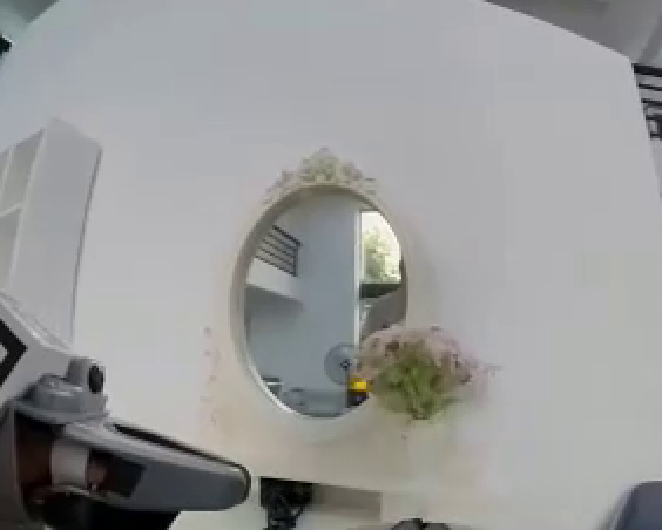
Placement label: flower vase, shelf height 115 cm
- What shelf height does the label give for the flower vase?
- The label gives a shelf height of 115 cm for the flower vase.
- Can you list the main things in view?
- Mirror, flowers, white wall, white shelves, gripper, black railing
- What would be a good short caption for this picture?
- Ornate oval mirror against a white wall
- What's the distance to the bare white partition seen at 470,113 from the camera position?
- Around 871 mm.
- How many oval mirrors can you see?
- One
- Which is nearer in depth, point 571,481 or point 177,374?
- Point 571,481.
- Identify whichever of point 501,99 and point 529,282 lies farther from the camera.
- Point 501,99.
